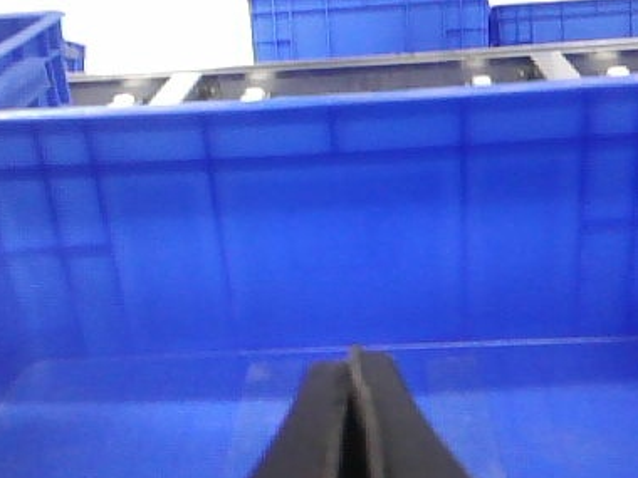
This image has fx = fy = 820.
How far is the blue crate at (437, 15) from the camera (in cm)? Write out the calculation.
True size ≈ 38.2 cm
Edges: (253, 29), (487, 14)
Apparent size = √((487 − 253)² + (29 − 14)²) = 234 px
Depth = focal length × true size / apparent size = 820 × 38.2 / 234 = 133.9 cm
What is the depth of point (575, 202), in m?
0.44
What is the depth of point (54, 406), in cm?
45.4
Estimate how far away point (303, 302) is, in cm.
46.9
